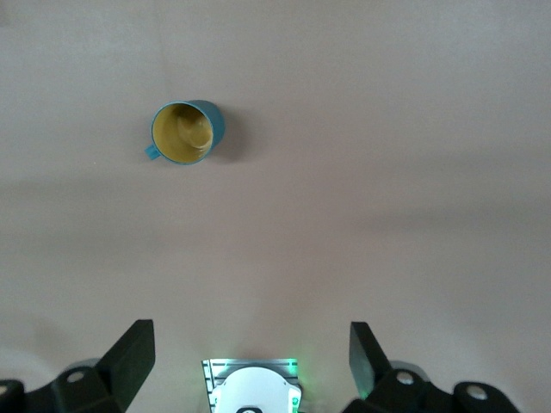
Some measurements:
Input: Answer this for the image: the spot at 275,28 closer to the camera than the spot at 82,261? True or false?
Output: true
Input: Which has more distance from the camera: the spot at 58,321 or the spot at 176,137?
Output: spot at 58,321
Input: i need the depth for the spot at 193,198
Answer in inches.
Output: 21.9
Input: So how far away from us is the spot at 331,161 in this picture, in inches?
Output: 20.6
Input: Would you say the spot at 162,191 sits under 50 inches away from the camera? True or false?
Output: true
